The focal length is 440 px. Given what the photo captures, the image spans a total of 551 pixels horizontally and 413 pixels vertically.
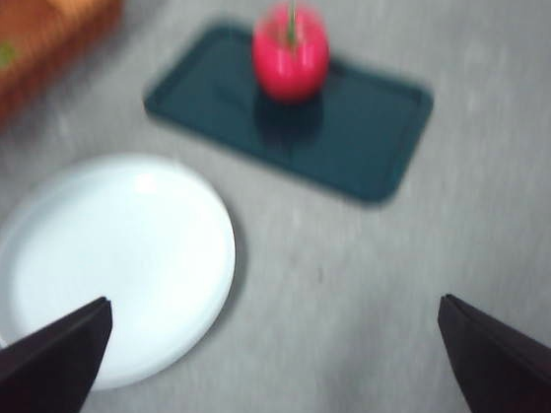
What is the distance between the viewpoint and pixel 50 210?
376 mm

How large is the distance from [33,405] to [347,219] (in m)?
0.32

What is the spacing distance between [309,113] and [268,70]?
0.06 meters

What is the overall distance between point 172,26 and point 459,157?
36.0 cm

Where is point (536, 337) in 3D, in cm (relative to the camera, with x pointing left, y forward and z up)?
(-19.5, 33.4, -9.8)

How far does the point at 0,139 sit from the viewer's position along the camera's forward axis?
0.43 m

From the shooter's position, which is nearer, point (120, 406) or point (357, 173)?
point (120, 406)

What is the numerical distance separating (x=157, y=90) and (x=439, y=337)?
354mm

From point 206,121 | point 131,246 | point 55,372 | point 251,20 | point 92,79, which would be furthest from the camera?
point 251,20

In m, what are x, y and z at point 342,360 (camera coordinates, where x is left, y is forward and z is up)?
(-0.048, 0.323, -0.111)

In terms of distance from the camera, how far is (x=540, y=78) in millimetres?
493

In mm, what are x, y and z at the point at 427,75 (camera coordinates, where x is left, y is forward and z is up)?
(-168, 493, 145)

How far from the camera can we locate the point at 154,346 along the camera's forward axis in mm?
320

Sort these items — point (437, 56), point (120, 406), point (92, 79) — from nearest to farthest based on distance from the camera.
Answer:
1. point (120, 406)
2. point (92, 79)
3. point (437, 56)

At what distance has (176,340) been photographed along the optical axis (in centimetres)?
32.1

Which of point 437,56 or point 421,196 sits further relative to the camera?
point 437,56

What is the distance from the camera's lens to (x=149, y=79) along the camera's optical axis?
1.581 ft

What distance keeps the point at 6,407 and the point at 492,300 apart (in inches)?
13.68

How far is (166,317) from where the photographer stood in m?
0.33

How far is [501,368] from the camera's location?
0.09m

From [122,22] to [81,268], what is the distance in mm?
327

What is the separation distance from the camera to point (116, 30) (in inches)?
20.71

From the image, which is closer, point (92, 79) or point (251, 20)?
point (92, 79)
